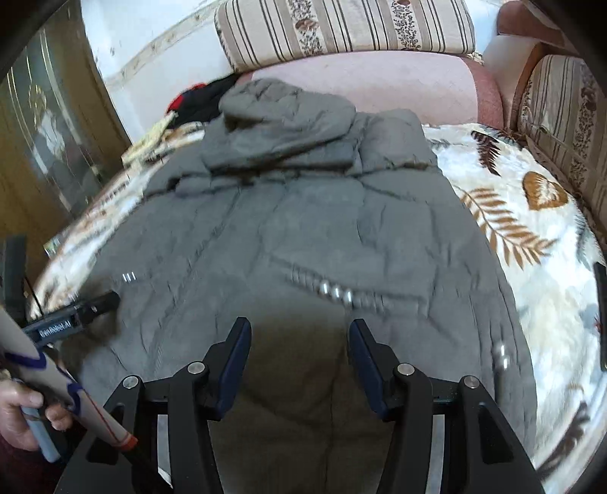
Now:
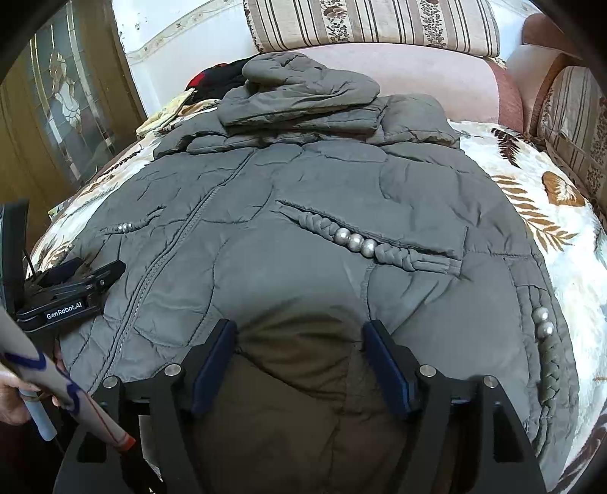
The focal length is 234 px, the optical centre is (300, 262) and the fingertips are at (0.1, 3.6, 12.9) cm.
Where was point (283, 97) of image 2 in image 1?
[261, 139]
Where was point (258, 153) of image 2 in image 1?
[244, 195]
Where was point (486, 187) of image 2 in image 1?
[459, 221]
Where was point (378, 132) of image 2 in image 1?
[356, 163]
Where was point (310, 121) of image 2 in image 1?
[290, 159]
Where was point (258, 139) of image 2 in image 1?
[241, 179]
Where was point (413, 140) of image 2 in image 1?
[390, 167]
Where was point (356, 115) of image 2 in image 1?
[334, 149]
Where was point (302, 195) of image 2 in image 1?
[288, 248]
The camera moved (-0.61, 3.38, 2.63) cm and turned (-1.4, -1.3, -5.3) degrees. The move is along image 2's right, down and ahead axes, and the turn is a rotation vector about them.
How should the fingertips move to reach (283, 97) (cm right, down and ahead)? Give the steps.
Same point in image 1: (261, 139)
Lens distortion: too large to triangulate
Depth by eye ~ 22.8 cm
Right of the camera ~ -2.1 cm
Down from the camera ~ -19.7 cm
Offset = (right, down, depth) - fingertips = (-2.1, -19.7, 22.8) - (0.1, 3.6, 12.9) = (-2.2, -23.3, 9.9) cm
If I closed now, would that point be between the fingertips? no
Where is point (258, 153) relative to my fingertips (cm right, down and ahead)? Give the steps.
Same point in image 1: (244, 195)
Lens distortion: too large to triangulate
Depth by eye ~ 25.7 cm
Right of the camera ~ -5.1 cm
Down from the camera ~ -13.1 cm
Offset = (right, down, depth) - fingertips = (-5.1, -13.1, 25.7) - (0.1, 3.6, 12.9) = (-5.2, -16.7, 12.8) cm
If I closed now, would that point be between the fingertips? no
